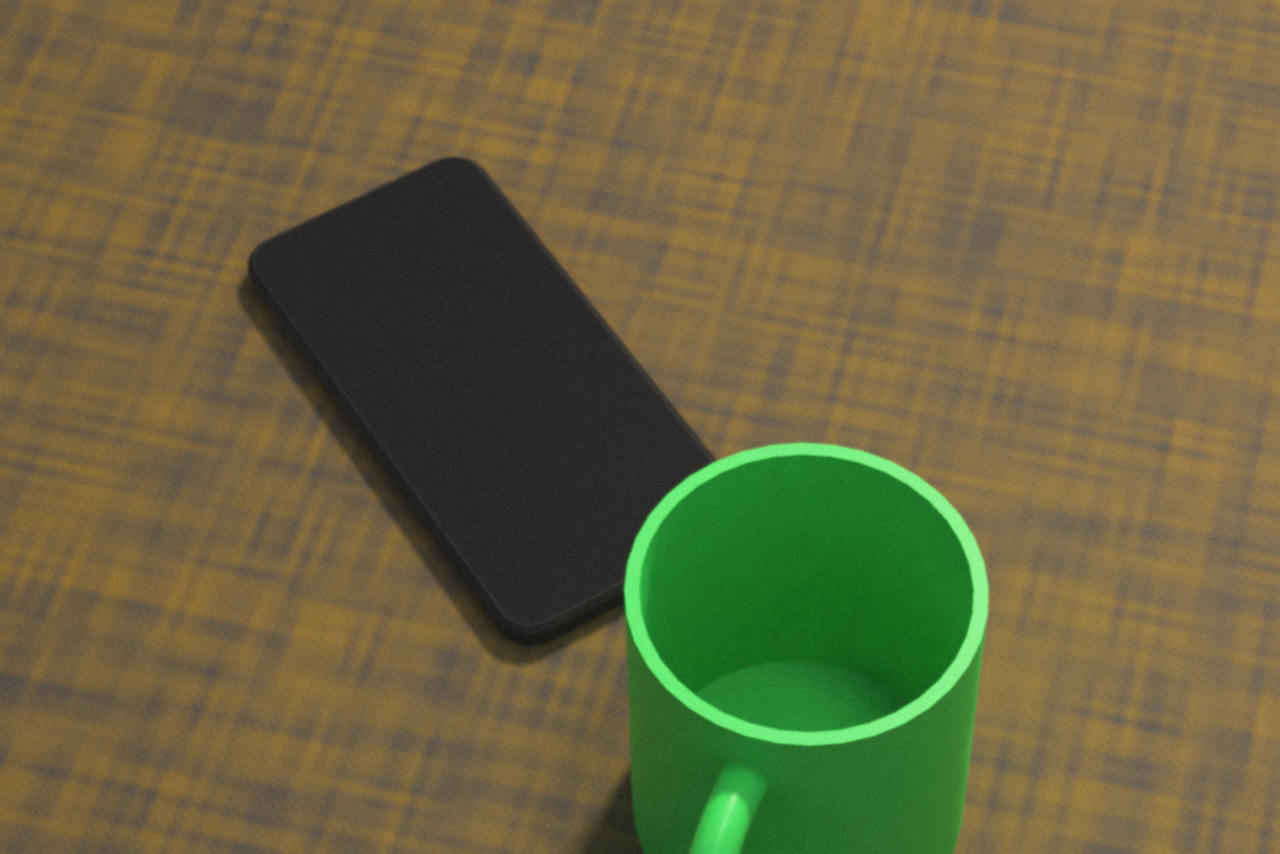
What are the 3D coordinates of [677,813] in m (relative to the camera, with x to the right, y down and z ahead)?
(0.008, 0.084, 0.709)

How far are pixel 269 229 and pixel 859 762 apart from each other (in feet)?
0.87

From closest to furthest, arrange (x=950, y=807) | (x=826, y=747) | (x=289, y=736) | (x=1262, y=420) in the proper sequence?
(x=826, y=747)
(x=950, y=807)
(x=289, y=736)
(x=1262, y=420)

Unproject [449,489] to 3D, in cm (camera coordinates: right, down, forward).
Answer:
(-4.7, 1.5, 79.9)

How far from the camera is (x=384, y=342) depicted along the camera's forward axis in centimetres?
82.7

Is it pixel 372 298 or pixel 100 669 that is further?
pixel 372 298

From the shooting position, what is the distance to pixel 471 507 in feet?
2.61

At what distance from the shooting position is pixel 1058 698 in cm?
77.0

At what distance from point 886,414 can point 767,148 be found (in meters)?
0.09

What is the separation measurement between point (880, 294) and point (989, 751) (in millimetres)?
139

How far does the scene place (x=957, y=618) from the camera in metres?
0.71

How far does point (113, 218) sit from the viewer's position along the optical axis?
0.86 meters

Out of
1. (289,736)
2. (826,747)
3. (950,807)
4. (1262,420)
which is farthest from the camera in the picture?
(1262,420)

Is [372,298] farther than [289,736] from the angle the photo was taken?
Yes

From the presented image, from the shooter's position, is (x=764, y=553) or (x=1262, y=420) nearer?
(x=764, y=553)

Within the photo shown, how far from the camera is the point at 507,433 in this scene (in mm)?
809

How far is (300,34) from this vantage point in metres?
0.90

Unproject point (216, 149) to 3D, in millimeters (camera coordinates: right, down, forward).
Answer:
(-114, -75, 878)

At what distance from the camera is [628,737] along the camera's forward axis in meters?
0.77

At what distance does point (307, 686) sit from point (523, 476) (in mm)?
75

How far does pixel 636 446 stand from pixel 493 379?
42 millimetres

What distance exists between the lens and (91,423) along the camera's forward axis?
82.4 centimetres

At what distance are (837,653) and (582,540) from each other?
0.227 feet
